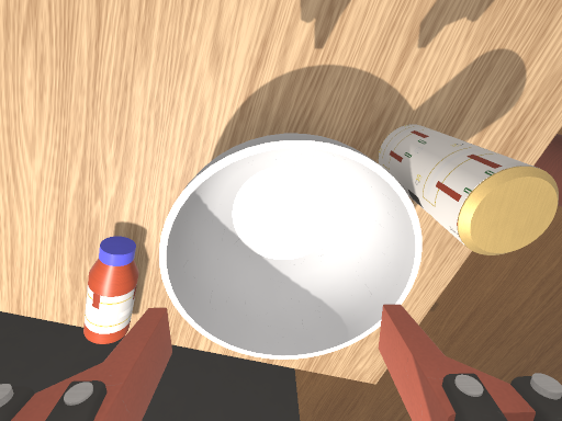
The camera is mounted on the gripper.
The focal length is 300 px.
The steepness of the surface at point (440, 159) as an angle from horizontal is 90 degrees.
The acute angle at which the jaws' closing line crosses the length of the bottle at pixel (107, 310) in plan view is 71 degrees.
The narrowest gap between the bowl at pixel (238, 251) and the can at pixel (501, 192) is 0.7 cm.
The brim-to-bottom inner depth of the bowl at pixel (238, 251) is 8.8 cm.
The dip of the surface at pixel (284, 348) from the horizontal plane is 89 degrees.
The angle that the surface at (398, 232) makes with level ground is 83 degrees.
